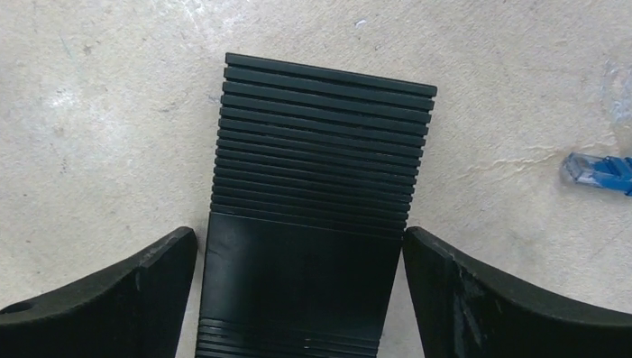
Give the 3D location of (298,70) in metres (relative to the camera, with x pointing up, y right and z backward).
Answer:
(0.032, -0.005, -0.118)

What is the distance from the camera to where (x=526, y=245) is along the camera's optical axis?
16.2cm

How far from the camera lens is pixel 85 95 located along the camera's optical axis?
14.2cm

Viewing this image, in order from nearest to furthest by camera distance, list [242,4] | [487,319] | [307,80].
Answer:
1. [487,319]
2. [307,80]
3. [242,4]

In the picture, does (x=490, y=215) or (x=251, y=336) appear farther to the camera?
(x=490, y=215)

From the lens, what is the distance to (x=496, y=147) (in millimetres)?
154

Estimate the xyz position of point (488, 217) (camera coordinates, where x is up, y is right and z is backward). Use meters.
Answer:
(-0.016, 0.069, -0.159)

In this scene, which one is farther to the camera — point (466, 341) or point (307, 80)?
point (307, 80)

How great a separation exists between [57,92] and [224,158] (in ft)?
0.242

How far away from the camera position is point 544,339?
6.6 centimetres

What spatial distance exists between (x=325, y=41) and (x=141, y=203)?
0.094 metres

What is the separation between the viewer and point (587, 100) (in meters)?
0.152

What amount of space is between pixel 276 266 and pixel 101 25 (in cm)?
10.6

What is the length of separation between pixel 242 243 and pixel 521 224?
11.3cm

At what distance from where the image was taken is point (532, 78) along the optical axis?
150 millimetres

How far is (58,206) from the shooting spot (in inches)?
5.89

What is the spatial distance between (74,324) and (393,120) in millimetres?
99

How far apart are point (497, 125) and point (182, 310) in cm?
13.5

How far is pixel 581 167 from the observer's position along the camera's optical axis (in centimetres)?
14.8

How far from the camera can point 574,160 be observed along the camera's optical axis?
151mm

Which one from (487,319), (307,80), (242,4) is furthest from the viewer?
(242,4)

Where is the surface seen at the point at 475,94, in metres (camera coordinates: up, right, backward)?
(0.032, 0.060, -0.150)

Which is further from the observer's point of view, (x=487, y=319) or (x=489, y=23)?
(x=489, y=23)
